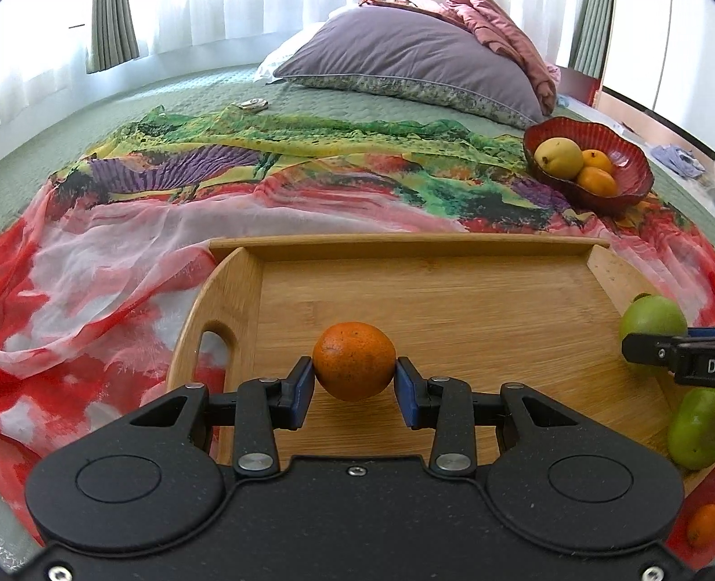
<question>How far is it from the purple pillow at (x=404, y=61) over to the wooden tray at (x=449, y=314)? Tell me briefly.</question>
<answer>About 687 millimetres.</answer>
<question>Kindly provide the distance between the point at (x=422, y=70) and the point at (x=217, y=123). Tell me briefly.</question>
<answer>About 466 millimetres, straight-line.</answer>
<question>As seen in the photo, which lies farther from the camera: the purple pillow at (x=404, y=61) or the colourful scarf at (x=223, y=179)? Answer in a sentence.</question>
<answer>The purple pillow is more distant.</answer>
